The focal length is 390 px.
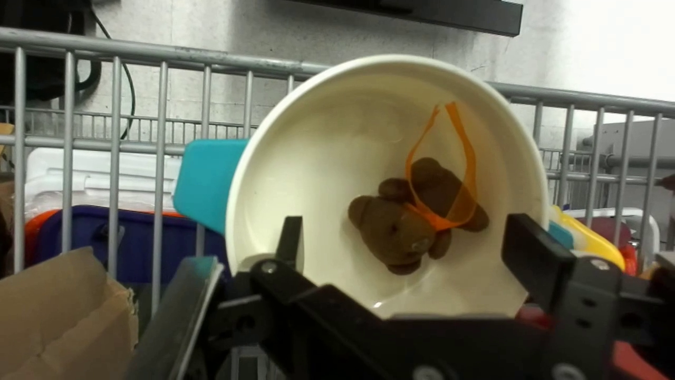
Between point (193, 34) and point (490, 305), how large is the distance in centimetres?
88.3

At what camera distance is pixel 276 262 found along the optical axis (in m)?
0.118

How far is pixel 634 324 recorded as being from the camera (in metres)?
0.114

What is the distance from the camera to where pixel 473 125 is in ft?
0.514

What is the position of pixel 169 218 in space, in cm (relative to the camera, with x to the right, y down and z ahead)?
(-23.1, 3.9, 53.3)

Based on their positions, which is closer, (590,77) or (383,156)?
(383,156)

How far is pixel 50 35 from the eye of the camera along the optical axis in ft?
0.564

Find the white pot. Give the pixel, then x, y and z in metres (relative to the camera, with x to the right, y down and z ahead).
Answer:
(327, 121), at (-0.004, -0.030, 0.169)

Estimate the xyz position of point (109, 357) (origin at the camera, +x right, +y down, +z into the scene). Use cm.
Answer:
(-10.1, 7.4, 17.2)

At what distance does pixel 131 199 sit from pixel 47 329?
0.459 metres

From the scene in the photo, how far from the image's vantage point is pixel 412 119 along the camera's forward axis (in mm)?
169

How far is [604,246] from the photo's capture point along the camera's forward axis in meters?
0.206

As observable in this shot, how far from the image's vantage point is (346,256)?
0.607 ft

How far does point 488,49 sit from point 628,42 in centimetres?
41.3

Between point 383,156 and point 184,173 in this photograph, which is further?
point 383,156

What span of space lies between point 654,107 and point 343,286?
8.32 inches

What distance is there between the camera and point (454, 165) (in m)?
0.174

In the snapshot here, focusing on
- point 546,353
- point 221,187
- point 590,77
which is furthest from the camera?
point 590,77
